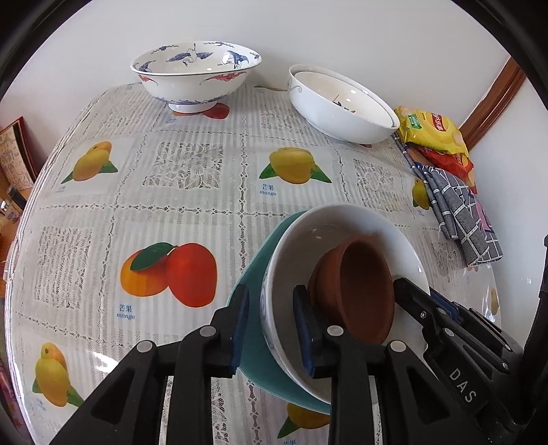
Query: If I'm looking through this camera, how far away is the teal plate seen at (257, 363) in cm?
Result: 10.5
